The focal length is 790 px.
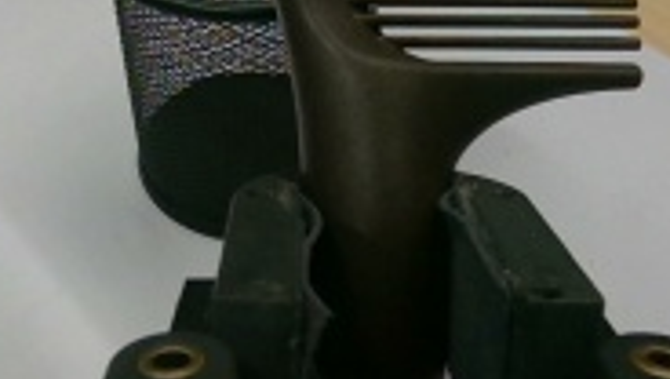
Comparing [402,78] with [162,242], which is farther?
[162,242]

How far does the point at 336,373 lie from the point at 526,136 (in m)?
0.233

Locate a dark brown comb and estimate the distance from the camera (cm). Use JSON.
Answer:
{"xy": [395, 30], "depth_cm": 10.0}

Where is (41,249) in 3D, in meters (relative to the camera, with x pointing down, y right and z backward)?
(0.021, -0.100, -0.266)

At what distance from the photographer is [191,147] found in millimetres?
246

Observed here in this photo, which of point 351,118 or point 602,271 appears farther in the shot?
point 602,271

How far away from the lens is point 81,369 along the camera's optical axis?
23.7 cm

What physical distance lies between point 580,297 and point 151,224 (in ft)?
0.720

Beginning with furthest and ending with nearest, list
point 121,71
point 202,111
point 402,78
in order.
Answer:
point 121,71 > point 202,111 > point 402,78

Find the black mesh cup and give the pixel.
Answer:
(198,30)

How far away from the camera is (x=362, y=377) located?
9.6 cm

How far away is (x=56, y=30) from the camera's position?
0.343 metres

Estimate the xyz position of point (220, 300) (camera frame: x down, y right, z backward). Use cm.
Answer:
(1.1, -1.1, -7.5)

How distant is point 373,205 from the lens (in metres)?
0.095

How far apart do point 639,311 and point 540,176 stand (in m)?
0.062

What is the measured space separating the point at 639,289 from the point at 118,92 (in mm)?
210

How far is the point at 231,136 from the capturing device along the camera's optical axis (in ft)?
0.780

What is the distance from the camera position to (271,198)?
0.099m

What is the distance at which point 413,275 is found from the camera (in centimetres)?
9.6
